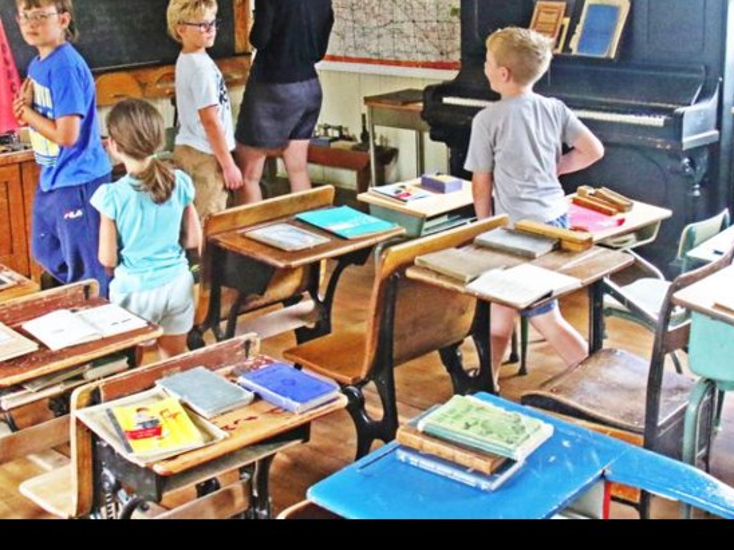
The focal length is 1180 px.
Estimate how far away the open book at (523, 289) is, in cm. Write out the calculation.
Edges: (478, 297), (575, 277)
Real size ≈ 27.0 cm
Size in the image = sqrt((575 - 478)^2 + (297 - 277)^2) = 99 px
Depth = focal length * real size / size in the image = 1180 * 27.0 / 99 = 321.8 cm
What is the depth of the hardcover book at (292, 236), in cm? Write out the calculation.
Edges: (244, 233), (330, 241)
Real size ≈ 28.7 cm
Size in the image = sqrt((330 - 244)^2 + (241 - 233)^2) = 86 px
Depth = focal length * real size / size in the image = 1180 * 28.7 / 86 = 393.8 cm
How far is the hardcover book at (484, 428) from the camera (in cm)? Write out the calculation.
Edges: (432, 408), (545, 442)
Real size ≈ 24.1 cm
Size in the image = sqrt((545 - 432)^2 + (442 - 408)^2) = 118 px
Depth = focal length * real size / size in the image = 1180 * 24.1 / 118 = 241.0 cm
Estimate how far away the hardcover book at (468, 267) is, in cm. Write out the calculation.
Edges: (414, 265), (523, 261)
Real size ≈ 31.0 cm
Size in the image = sqrt((523 - 414)^2 + (265 - 261)^2) = 109 px
Depth = focal length * real size / size in the image = 1180 * 31.0 / 109 = 335.6 cm
